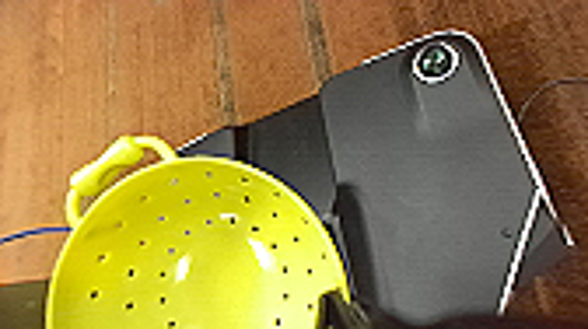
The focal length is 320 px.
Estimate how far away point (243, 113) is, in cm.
93.5
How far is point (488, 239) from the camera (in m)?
0.360
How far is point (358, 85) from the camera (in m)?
0.487
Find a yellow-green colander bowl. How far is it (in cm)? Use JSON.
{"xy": [194, 257], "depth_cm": 16.5}
